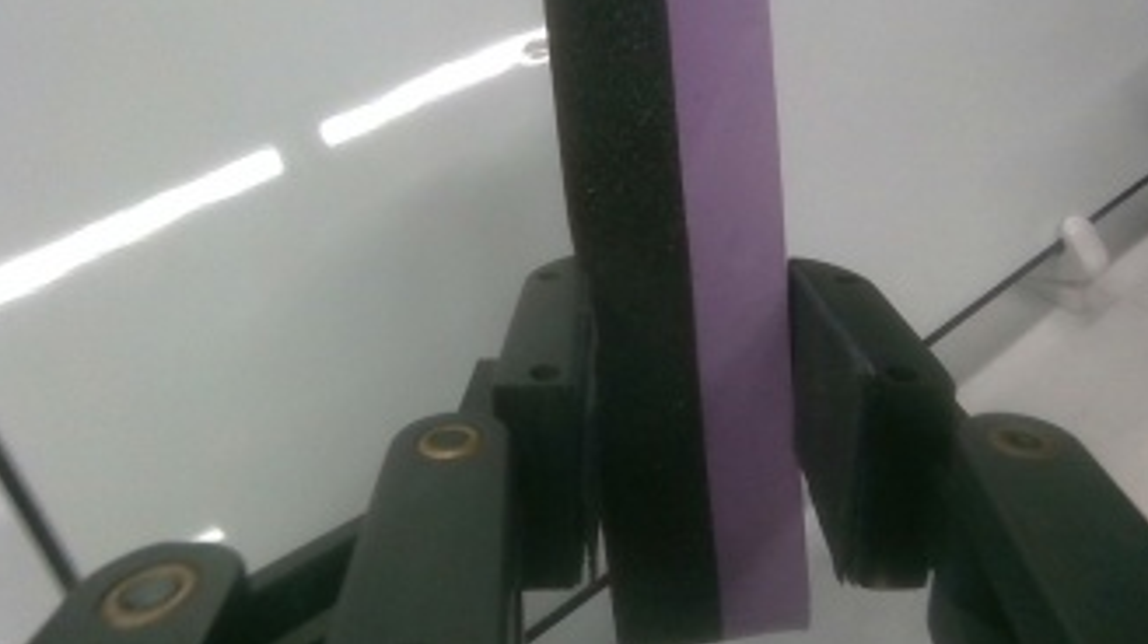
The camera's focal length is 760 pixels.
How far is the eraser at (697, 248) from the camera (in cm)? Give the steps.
Real size ≈ 2.5 cm
Edge pixels: (580, 261), (782, 240)
Apparent size = √((782 - 580)² + (261 - 240)²) = 203 px
Depth = focal length · real size / apparent size = 760 · 2.5 / 203 = 9.4 cm
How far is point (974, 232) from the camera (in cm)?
24.5
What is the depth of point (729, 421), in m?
0.095
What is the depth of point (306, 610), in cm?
6.7
